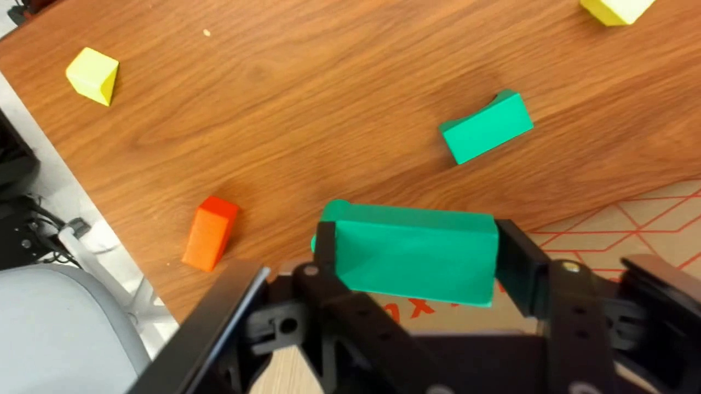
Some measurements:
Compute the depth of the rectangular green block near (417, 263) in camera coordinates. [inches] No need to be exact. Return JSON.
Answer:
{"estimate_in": 6}
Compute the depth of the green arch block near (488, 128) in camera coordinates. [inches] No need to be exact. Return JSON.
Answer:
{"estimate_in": 13}
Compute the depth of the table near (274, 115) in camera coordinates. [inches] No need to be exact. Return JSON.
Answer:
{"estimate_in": 14}
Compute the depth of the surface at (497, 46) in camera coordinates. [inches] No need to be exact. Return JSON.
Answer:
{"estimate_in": 13}
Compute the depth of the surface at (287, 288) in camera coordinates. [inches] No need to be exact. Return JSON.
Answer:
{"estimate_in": 5}
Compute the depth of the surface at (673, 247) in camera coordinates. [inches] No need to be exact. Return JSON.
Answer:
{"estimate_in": 13}
